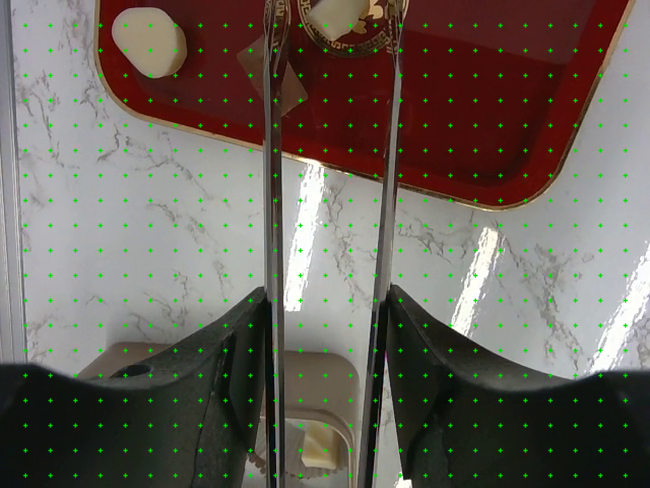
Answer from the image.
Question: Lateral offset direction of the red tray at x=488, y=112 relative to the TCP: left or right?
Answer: right

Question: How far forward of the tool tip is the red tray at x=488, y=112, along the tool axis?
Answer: ~102mm

